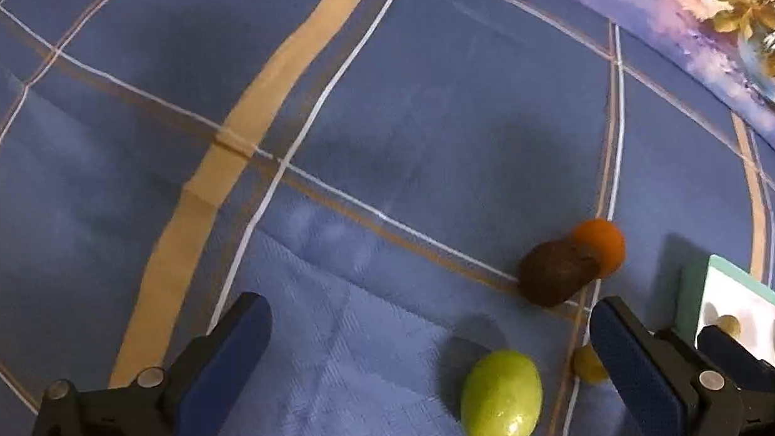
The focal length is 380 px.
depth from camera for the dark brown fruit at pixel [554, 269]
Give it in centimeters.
18.2 centimeters
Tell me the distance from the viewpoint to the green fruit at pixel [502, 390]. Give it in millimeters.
150 millimeters
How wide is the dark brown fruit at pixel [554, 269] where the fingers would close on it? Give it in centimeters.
4.2 centimeters
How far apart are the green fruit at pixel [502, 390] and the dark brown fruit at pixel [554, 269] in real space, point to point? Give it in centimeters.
6.6 centimeters
